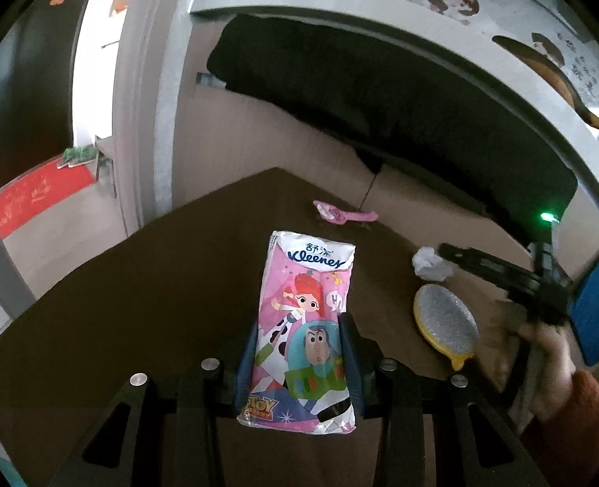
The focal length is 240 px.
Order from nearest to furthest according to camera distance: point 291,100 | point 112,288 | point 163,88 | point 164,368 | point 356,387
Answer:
point 356,387 < point 164,368 < point 112,288 < point 291,100 < point 163,88

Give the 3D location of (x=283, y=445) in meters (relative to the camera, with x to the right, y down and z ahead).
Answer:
(-0.010, 0.129, 0.116)

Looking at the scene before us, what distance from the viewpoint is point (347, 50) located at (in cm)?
26.4

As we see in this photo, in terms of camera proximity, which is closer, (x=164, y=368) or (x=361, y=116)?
(x=164, y=368)

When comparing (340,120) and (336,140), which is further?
(336,140)

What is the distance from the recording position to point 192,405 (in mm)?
53

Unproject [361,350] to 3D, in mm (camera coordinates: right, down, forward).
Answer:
(24, 41, 85)

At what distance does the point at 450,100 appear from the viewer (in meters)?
0.235

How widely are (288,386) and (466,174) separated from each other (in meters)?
0.334

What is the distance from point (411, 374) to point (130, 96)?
0.652 m

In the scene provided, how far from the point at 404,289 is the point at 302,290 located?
20.5cm

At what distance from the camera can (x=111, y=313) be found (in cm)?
14.1

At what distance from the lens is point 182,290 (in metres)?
0.182

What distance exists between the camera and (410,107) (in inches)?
10.44

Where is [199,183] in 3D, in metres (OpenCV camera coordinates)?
(-0.251, -0.152, 0.564)

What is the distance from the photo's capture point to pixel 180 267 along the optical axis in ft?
0.650

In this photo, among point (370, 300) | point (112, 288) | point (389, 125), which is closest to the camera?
point (112, 288)

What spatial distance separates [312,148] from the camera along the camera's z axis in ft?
1.285

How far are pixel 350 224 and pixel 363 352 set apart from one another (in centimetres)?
27.6

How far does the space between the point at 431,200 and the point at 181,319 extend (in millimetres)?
360

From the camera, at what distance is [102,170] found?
99.9 centimetres

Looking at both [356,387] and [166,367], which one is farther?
[166,367]

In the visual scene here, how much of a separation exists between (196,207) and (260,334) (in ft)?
0.692
